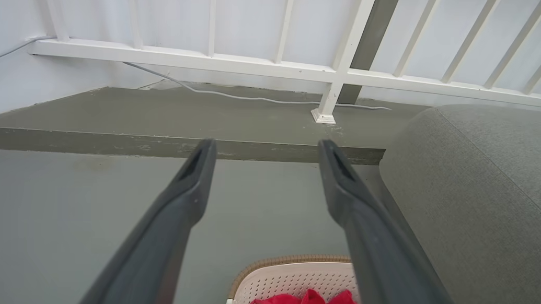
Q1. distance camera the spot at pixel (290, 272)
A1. That's 440 mm.

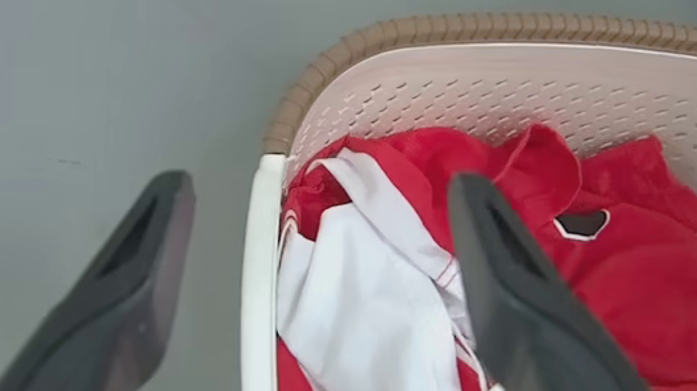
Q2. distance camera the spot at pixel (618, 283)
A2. That's 352 mm.

